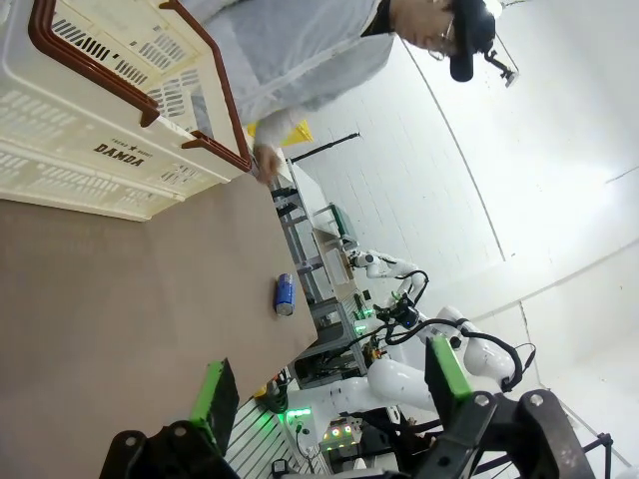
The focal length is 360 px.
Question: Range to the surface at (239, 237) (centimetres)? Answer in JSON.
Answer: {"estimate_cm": 91.5}

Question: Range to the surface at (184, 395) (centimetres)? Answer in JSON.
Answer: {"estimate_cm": 48.6}

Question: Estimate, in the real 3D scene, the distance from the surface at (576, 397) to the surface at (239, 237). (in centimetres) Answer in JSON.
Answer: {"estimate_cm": 405.5}

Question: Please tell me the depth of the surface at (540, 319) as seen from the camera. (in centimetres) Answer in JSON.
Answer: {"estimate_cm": 390.9}

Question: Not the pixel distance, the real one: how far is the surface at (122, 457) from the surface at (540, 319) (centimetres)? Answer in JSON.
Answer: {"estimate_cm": 483.6}

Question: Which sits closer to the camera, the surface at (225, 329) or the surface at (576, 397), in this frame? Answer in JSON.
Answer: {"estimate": "surface at (225, 329)"}

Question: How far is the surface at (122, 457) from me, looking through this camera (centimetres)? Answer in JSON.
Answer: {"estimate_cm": 8.2}

